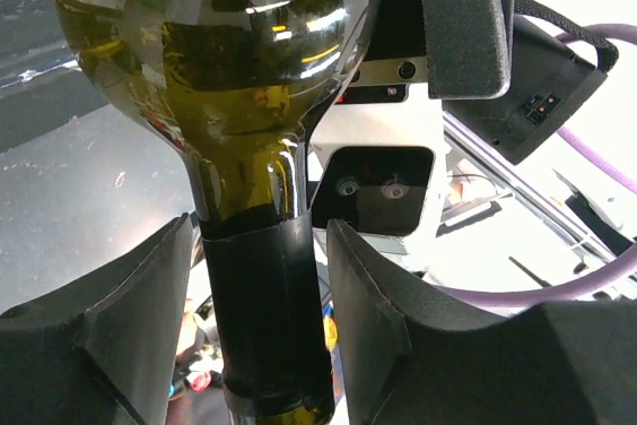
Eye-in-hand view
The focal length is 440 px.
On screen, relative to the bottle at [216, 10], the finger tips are lower.
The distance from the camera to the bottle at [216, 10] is 8.1 cm.
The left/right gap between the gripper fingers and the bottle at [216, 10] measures 0.5 cm to the left.
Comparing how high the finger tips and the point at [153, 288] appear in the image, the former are higher.
